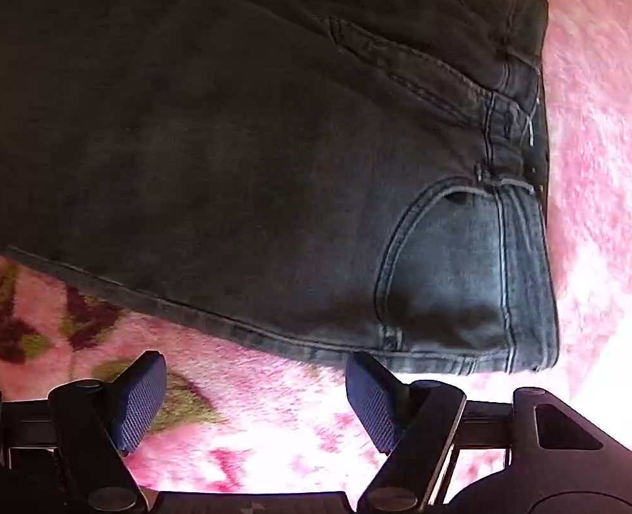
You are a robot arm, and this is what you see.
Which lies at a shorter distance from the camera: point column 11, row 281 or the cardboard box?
I can't answer that: there isn't a cardboard box in the photo.
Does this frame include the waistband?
yes
